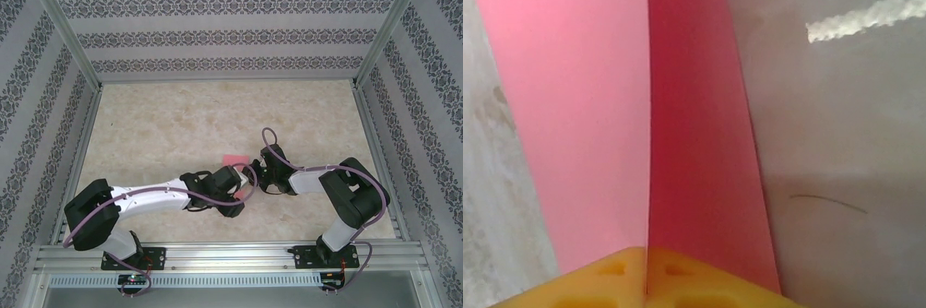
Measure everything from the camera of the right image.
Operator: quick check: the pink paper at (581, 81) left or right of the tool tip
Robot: left
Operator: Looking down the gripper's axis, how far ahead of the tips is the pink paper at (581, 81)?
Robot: 4.1 centimetres
